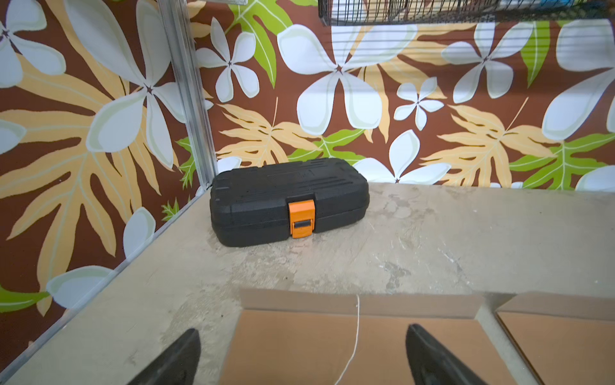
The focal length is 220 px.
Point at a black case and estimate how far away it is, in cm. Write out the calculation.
Position in the image: (253, 193)
Opposite edges: (211, 211), (368, 192)
Span in the image = sqrt((368 - 211)^2 + (211 - 192)^2) = 158 px
Actual span: about 22.4 cm
Depth = focal length * actual span / span in the image = 220 * 22.4 / 158 = 31.2 cm
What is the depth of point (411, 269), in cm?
27.1
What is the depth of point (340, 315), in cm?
21.8
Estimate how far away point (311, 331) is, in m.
0.203
